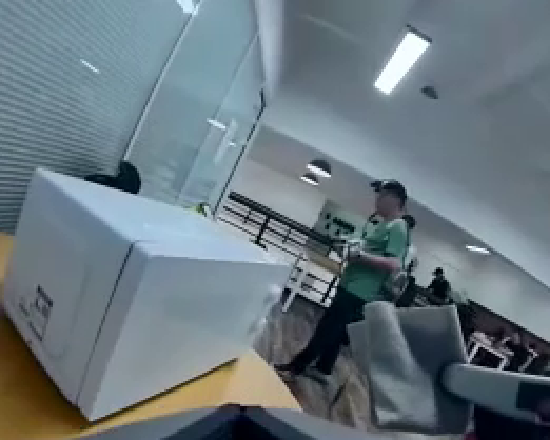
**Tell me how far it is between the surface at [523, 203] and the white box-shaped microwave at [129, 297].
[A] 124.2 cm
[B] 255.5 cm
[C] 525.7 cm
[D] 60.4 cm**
C

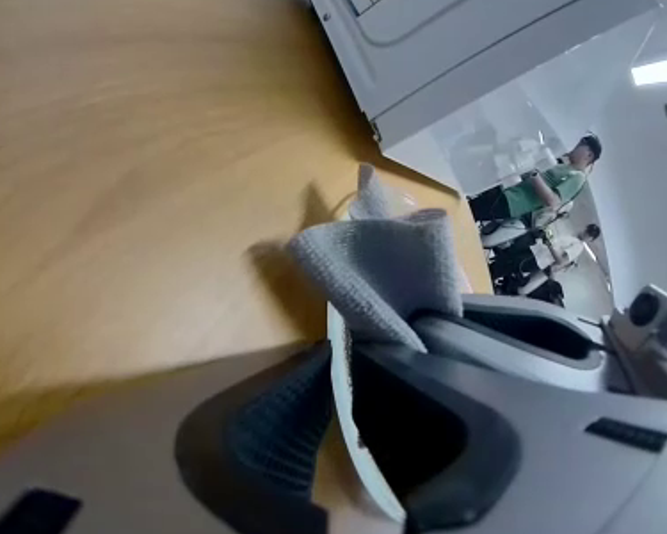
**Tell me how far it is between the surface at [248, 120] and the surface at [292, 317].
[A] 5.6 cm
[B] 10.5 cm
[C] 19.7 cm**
B

